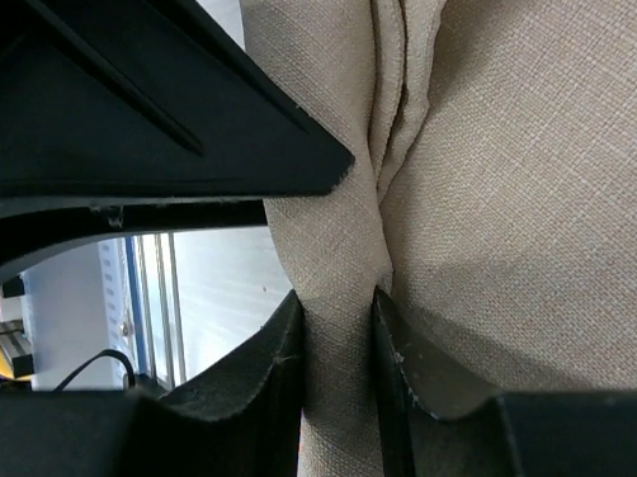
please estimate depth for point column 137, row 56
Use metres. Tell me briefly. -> From where the picture was taken, point column 137, row 56 is about 0.114 m away.
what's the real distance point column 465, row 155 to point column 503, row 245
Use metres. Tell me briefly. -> Between point column 465, row 155 and point column 503, row 245, the distance is 0.025 m.
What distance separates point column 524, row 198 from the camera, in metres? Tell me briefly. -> From the viewpoint of this photo, point column 524, row 198 is 0.114 m away.
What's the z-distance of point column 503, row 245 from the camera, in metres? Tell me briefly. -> In camera coordinates, point column 503, row 245 has a depth of 0.119 m.
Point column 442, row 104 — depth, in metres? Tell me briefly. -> In camera coordinates, point column 442, row 104 has a depth of 0.133 m.
